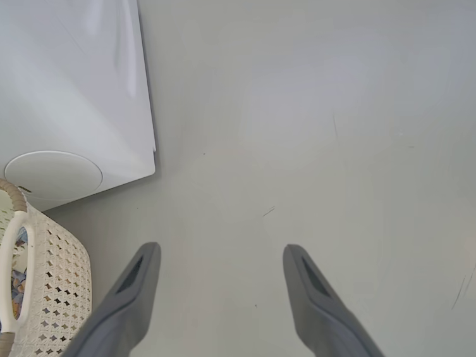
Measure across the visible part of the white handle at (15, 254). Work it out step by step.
Real size ≈ 10.5 cm
Edges: (14, 332), (16, 211)
Apparent size = √((16 - 14)² + (332 - 211)²) = 121 px
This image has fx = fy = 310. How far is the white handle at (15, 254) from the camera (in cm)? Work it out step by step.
Depth = focal length · real size / apparent size = 310 · 10.5 / 121 = 26.9 cm
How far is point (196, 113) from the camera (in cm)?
46.2
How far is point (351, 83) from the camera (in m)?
0.41
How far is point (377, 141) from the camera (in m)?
0.37
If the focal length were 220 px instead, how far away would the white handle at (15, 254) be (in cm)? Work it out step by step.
Depth = focal length · real size / apparent size = 220 · 10.5 / 121 = 19.1 cm
